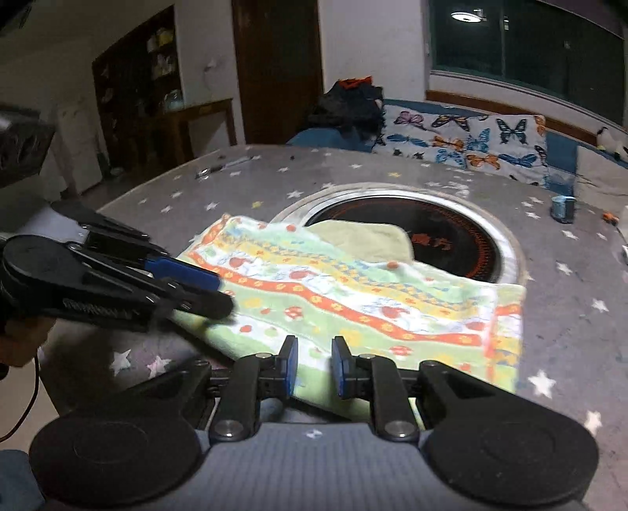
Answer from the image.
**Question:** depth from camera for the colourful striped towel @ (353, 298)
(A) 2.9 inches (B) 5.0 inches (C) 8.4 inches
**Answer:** (C) 8.4 inches

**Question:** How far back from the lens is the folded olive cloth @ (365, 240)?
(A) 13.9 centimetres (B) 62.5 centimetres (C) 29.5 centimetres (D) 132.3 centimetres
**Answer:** (C) 29.5 centimetres

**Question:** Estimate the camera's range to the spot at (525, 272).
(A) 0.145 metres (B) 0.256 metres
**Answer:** (B) 0.256 metres

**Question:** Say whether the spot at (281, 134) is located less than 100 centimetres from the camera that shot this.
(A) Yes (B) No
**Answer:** (B) No

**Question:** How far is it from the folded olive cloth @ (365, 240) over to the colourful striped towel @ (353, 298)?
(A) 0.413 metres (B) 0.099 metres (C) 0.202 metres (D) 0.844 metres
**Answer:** (B) 0.099 metres

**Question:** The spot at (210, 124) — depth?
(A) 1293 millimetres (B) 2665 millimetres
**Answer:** (B) 2665 millimetres

